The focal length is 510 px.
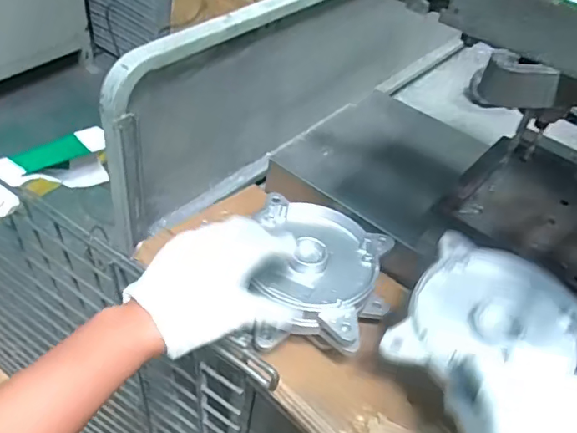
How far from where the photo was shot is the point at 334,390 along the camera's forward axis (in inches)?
19.71

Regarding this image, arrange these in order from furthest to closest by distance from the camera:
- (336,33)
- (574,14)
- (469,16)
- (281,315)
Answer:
(336,33) > (281,315) > (469,16) > (574,14)

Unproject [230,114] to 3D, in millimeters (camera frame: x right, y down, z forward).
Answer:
(-73, -127, 642)

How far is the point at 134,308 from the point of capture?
1.270ft

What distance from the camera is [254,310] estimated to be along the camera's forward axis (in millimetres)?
428

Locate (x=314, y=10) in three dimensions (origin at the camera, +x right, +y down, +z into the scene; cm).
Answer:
(3.2, -25.6, 64.4)

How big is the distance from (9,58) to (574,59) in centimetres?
204.2

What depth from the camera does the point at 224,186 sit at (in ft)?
2.333

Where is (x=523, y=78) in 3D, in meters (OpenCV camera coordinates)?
(0.146, -0.086, 0.331)

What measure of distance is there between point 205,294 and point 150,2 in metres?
1.730

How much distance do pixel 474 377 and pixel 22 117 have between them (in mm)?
2138

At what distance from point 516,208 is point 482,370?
243 millimetres

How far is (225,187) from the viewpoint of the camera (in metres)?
0.710

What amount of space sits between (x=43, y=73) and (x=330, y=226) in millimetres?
1876

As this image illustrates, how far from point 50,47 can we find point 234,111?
1.676 metres

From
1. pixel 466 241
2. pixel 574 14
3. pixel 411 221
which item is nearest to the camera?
pixel 574 14

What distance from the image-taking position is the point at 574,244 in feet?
1.705

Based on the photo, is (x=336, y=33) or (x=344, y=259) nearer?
(x=344, y=259)

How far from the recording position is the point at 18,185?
534 mm

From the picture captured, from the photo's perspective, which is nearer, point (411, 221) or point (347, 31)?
point (411, 221)

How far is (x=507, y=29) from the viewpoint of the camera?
1.090 feet

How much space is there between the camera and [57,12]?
75.23 inches
